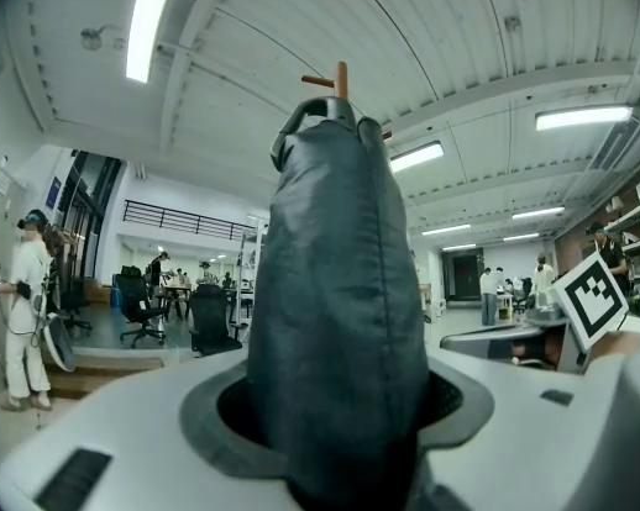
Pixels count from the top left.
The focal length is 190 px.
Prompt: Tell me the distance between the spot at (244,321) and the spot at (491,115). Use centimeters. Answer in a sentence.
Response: The Euclidean distance from the spot at (244,321) to the spot at (491,115) measures 384.5 cm.

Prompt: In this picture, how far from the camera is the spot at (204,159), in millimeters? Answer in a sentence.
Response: The distance from the camera to the spot at (204,159) is 2256 mm.

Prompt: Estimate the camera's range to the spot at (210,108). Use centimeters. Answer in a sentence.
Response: The spot at (210,108) has a depth from the camera of 144.6 cm.

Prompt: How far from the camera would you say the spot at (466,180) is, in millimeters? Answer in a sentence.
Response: Looking through the camera, the spot at (466,180) is about 2435 mm away.

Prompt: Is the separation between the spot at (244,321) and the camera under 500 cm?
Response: Yes.

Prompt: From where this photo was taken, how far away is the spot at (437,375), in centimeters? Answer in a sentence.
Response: The spot at (437,375) is at a depth of 6.4 cm.

